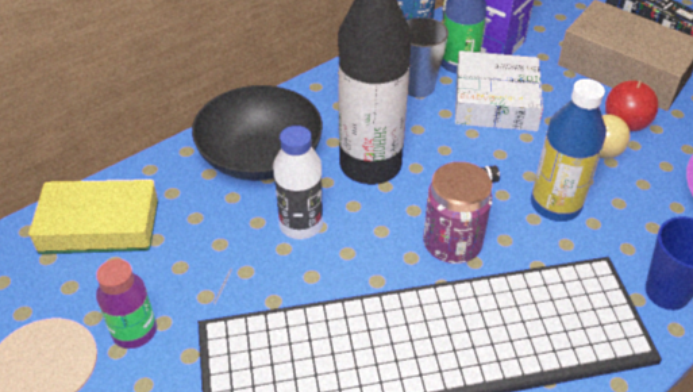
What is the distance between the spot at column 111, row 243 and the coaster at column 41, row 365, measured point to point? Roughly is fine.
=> 14 cm.
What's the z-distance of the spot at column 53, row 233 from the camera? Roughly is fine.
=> 82 cm.
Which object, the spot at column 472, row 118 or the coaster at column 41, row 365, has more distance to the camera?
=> The spot at column 472, row 118.
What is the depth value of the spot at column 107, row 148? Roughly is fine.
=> 134 cm.
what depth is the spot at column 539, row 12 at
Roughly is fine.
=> 116 cm.
